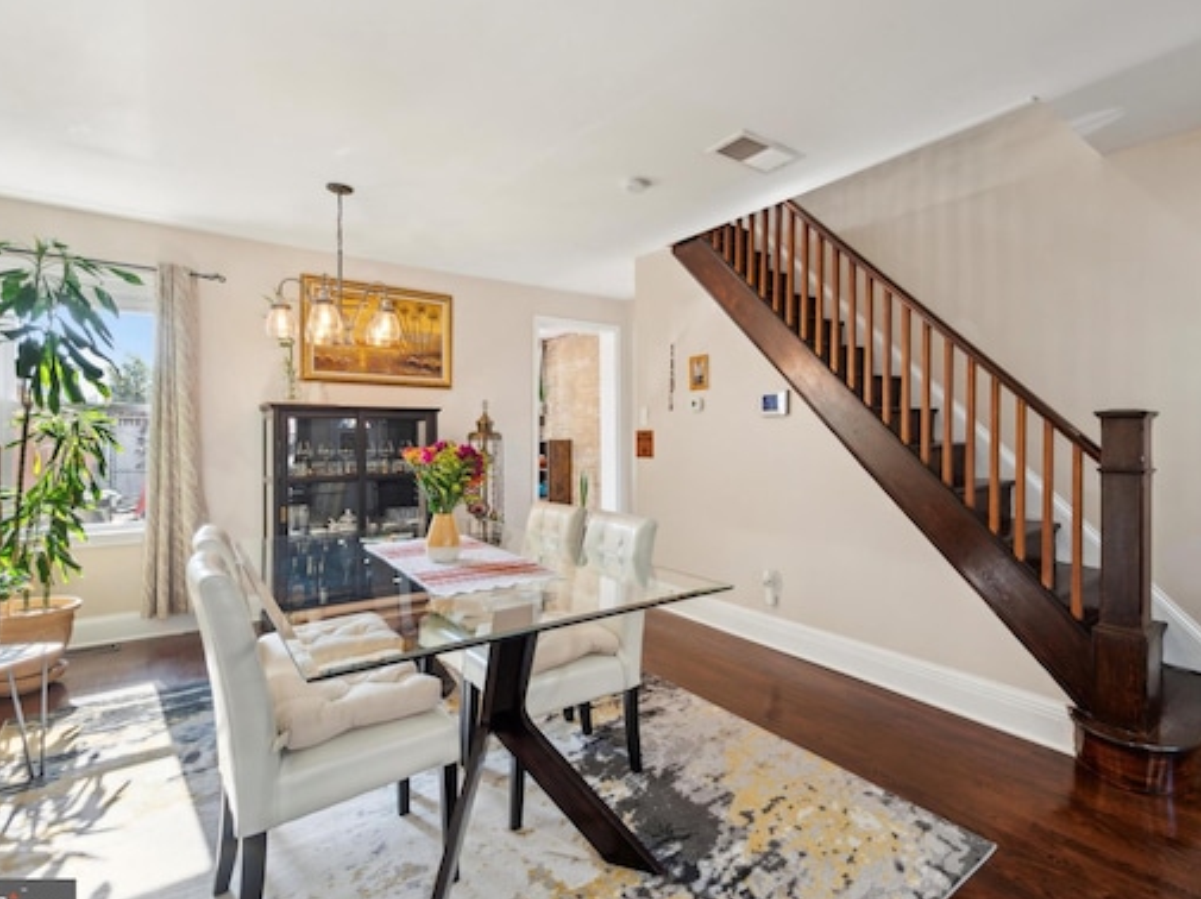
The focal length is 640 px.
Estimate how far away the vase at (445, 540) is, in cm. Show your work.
Edges: (444, 512), (444, 562)
True size ~ 20.3 cm
Size in pixels = 562 - 512 = 50 px
Distance = focal length * true size / size in pixels = 640 * 20.3 / 50 = 259.8 cm
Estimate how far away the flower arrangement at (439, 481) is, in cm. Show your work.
Edges: (402, 456), (485, 457)
True size ~ 31.9 cm
Size in pixels = sqrt((485 - 402)**2 + (457 - 456)**2) = 83 px
Distance = focal length * true size / size in pixels = 640 * 31.9 / 83 = 246.0 cm
